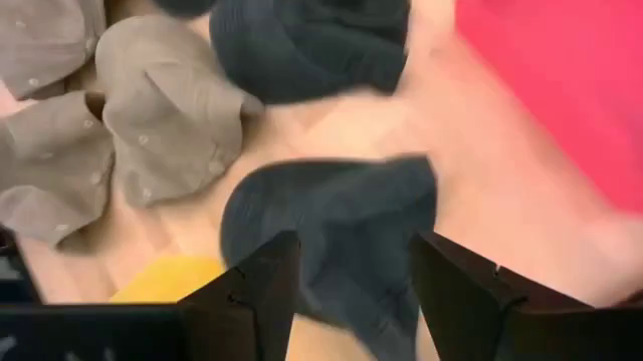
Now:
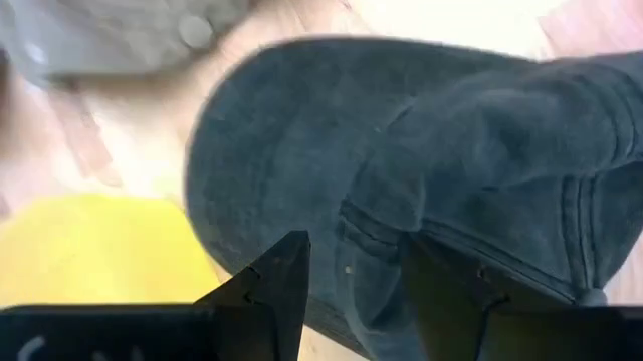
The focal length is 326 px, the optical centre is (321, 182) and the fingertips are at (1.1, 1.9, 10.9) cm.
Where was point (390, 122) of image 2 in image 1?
[309, 199]
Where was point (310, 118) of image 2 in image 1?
[275, 204]
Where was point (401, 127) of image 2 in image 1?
[312, 203]
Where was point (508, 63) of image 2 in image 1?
[357, 166]
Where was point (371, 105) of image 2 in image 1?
[301, 193]
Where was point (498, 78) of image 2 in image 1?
[351, 174]
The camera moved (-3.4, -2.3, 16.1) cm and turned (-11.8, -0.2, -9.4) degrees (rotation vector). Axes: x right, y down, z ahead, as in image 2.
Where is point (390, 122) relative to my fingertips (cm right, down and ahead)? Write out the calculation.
In image 1: (309, 199)
Lens distortion: small
Without the rotation = (309, 199) rotated by (11.8, 0.2, 9.4) degrees = (313, 130)
Shift in x = 313 - 390 = -77 px
Pixels from centre = 313 - 321 = -8 px
Depth = (focal length * move right - pixels from centre * move ahead) / shift = (326 * (-3.4) - (-8) * 16.1) / (-77) = (-1108.4 - (-128.8)) / (-77) = -979.6 / (-77) = 12.7 cm
Right of the camera = (x - centre x) * depth / focal length = (390 - 321) * 12.7 / 326 = 2.7 cm
Down from the camera = (y - centre y) * depth / focal length = (122 - 182) * 12.7 / 326 = -2.3 cm
From the fingertips = (right, down, depth) - fingertips = (2.7, -2.3, 12.7) - (1.1, 1.9, 10.9) = (1.6, -4.2, 1.8) cm
Is that point where the fingertips would close? no
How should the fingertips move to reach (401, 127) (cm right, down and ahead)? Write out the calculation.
In image 1: (312, 203)
Lens distortion: small
Without the rotation = (312, 203) rotated by (11.8, 0.2, 9.4) degrees = (315, 134)
Shift in x = 315 - 401 = -86 px
Pixels from centre = 315 - 321 = -6 px
Depth = (focal length * move right - pixels from centre * move ahead) / shift = (326 * (-3.4) - (-6) * 16.1) / (-86) = (-1108.4 - (-96.6)) / (-86) = -1011.8 / (-86) = 11.8 cm
Right of the camera = (x - centre x) * depth / focal length = (401 - 321) * 11.8 / 326 = 2.9 cm
Down from the camera = (y - centre y) * depth / focal length = (127 - 182) * 11.8 / 326 = -2.0 cm
From the fingertips = (right, down, depth) - fingertips = (2.9, -2.0, 11.8) - (1.1, 1.9, 10.9) = (1.8, -3.9, 0.9) cm
Is that point where the fingertips would close? no
